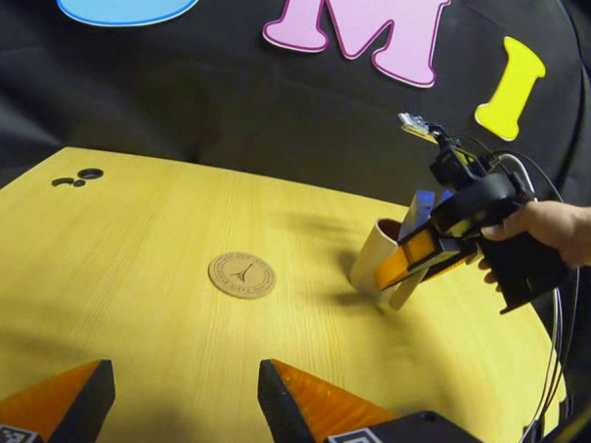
Tell me how far into the scene the coaster near (241, 274) sits, measured from the camera. [mm] Tell me briefly.
Answer: The estimated depth of the coaster near (241, 274) from the camera is 397mm.
Tell me how far into the scene point (334, 52) sits, measured from the camera. [mm] Tell me briefly.
Answer: The estimated depth of point (334, 52) from the camera is 526mm.
Tell me how far into the scene point (438, 227) sits, measured from the camera. [mm] Tell me briefly.
Answer: The estimated depth of point (438, 227) from the camera is 279mm.
Tell me how far into the scene the cup near (371, 253) sits, measured from the camera. [mm] Tell me briefly.
Answer: The estimated depth of the cup near (371, 253) from the camera is 424mm.
Tell me how far into the scene point (384, 364) sits, measured from the camera. [mm] Tell me briefly.
Answer: The estimated depth of point (384, 364) from the camera is 331mm.
Tell me how far into the scene the desktop near (115, 280) sits, measured from the camera. [mm] Tell me briefly.
Answer: The estimated depth of the desktop near (115, 280) from the camera is 313mm.
